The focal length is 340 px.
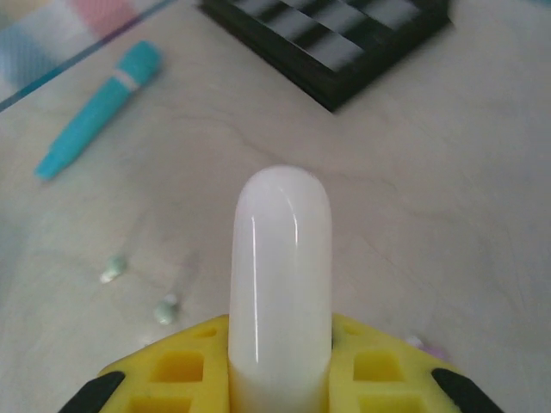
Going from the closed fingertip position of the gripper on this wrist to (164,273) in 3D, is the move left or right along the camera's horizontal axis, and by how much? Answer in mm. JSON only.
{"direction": "left", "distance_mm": 107}

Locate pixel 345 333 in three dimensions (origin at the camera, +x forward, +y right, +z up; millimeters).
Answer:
(78, 17, -29)

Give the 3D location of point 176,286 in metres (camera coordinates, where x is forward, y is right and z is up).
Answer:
(0.325, -0.092, -0.076)

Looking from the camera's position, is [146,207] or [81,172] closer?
[146,207]

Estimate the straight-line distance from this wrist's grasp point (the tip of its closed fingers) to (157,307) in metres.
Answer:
0.249

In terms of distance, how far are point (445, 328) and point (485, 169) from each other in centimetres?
14.5

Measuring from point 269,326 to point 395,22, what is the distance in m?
0.386

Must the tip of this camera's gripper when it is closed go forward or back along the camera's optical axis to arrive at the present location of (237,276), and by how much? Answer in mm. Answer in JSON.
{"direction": "back", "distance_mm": 25}

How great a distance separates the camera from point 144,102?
473 mm

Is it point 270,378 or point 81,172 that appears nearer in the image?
point 270,378

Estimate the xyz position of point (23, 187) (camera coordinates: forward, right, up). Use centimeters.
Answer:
(46.1, -34.1, 2.8)

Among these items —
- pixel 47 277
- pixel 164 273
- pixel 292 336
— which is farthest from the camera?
pixel 47 277

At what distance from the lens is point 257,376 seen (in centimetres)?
6.2

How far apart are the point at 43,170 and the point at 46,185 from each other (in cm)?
2.4

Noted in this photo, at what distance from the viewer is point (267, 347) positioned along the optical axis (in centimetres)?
6.1

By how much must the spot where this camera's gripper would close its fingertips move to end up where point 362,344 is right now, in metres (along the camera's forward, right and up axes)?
(-0.021, 0.018, 0.006)

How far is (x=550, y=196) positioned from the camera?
0.271m

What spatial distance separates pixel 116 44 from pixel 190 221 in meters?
0.406

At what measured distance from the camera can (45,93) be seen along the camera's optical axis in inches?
22.10

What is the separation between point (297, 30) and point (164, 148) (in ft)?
0.695

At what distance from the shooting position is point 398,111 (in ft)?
1.148

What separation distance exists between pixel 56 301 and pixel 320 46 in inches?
15.50

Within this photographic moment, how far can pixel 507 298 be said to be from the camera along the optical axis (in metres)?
0.246

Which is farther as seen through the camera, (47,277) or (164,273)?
(47,277)

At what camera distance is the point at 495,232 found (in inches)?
10.59

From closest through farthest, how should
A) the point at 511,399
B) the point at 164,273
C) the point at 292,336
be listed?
1. the point at 292,336
2. the point at 511,399
3. the point at 164,273

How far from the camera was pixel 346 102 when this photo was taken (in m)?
0.369
